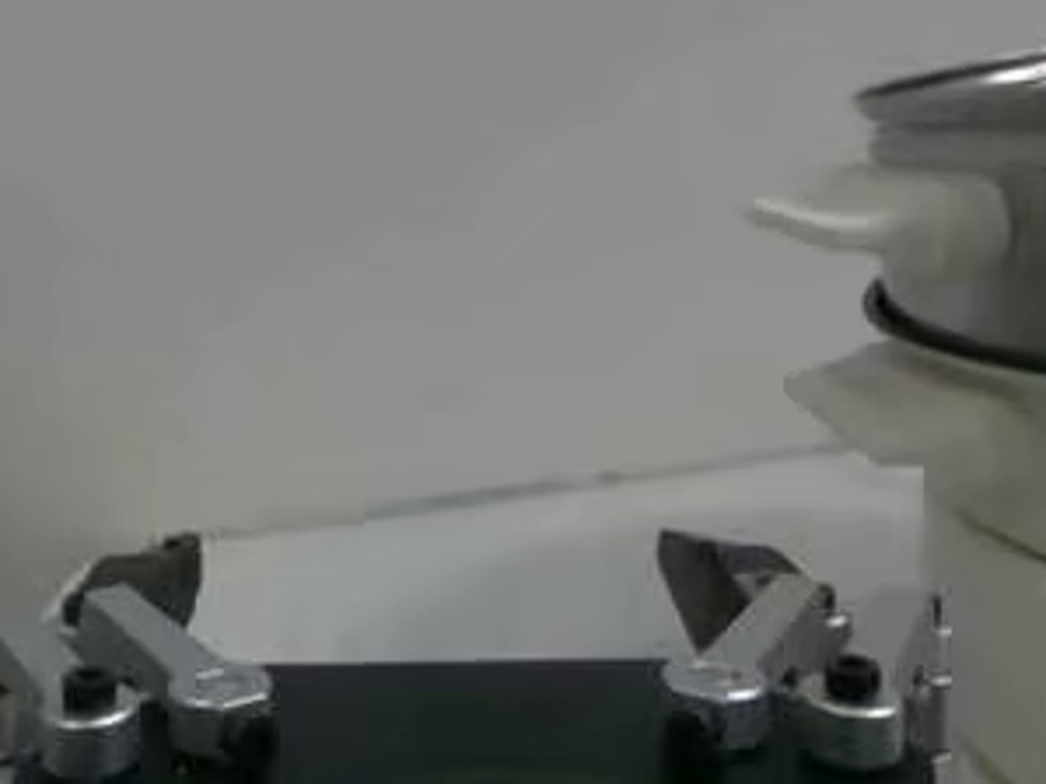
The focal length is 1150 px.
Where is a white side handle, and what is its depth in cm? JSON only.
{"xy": [928, 222], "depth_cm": 30.1}
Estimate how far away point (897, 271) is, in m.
0.351
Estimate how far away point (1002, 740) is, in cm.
34.1
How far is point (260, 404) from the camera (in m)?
0.697
